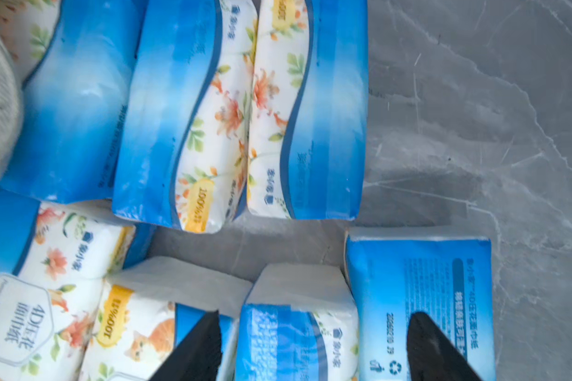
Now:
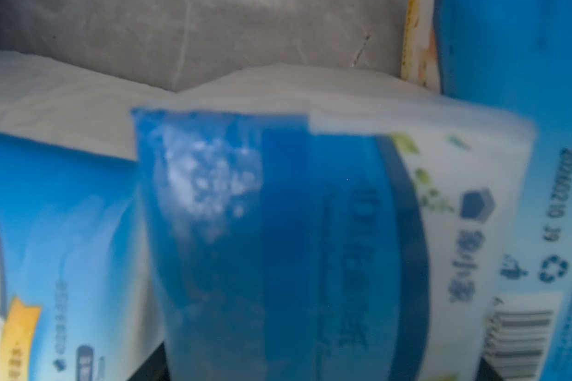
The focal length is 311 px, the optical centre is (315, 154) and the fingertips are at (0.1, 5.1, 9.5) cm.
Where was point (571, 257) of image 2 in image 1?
[402, 361]
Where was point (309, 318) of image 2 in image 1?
[290, 373]
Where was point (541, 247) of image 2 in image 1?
[387, 356]
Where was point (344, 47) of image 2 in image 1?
[317, 252]
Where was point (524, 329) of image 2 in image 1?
out of view
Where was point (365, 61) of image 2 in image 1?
[328, 259]
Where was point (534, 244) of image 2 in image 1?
[384, 355]
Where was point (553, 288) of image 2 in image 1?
[397, 377]
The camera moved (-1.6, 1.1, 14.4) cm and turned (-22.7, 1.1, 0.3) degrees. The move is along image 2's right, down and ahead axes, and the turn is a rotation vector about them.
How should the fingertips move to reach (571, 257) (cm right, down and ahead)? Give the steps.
Same point in image 1: (402, 361)
Lens distortion: small
Without the rotation = (402, 361) rotated by (22.7, -1.1, -0.3) degrees = (384, 213)
Disparity in x = 384 - 571 = -187 px
Pixels from centre = 384 - 315 = 69 px
Depth = (focal length · move right - pixels from centre · move ahead) / disparity = (311 · (-1.6) - 69 · 14.4) / (-187) = (-497.6 - 993.6) / (-187) = -1491.2 / (-187) = 8.0 cm
Right of the camera = (x - centre x) · depth / focal length = (571 - 315) · 8.0 / 311 = 6.6 cm
Down from the camera = (y - centre y) · depth / focal length = (257 - 154) · 8.0 / 311 = 2.6 cm
From the fingertips = (right, down, depth) - fingertips = (6.6, 2.6, 8.0) - (0.1, 5.1, 9.5) = (6.5, -2.5, -1.5) cm
Would closing now pinch that exact spot? no
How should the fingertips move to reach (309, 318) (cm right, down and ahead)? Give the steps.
Same point in image 1: (290, 373)
Lens distortion: small, but non-square pixels can throw off triangulation
Depth by eye ≈ 5.3 cm
Right of the camera ≈ -0.1 cm
Down from the camera ≈ 2.6 cm
From the fingertips = (right, down, depth) - fingertips = (-0.1, 2.6, 5.3) - (0.1, 5.1, 9.5) = (-0.2, -2.5, -4.2) cm
Would closing now pinch that exact spot? no
